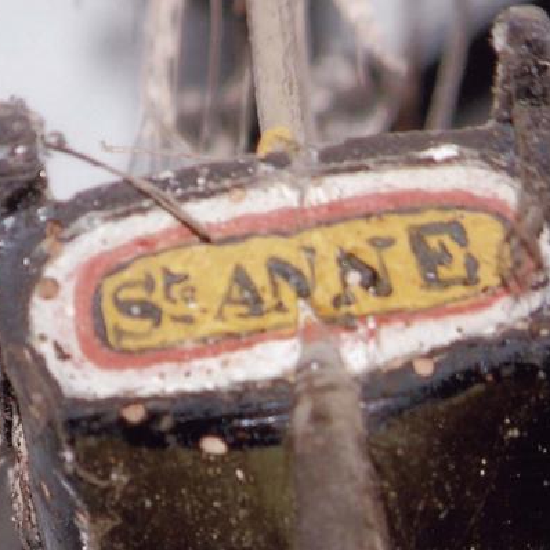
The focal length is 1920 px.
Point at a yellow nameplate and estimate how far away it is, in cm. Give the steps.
Pixel: (301, 274)
Edge pixels: (98, 311), (505, 245)
Size in the image = √((505 - 98)² + (311 - 245)²) = 412 px
Real size ≈ 2.8 cm
Depth = focal length × real size / size in the image = 1920 × 2.8 / 412 = 13.0 cm
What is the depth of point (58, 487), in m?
0.135
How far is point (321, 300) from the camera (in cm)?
13.0
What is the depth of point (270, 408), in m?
0.129
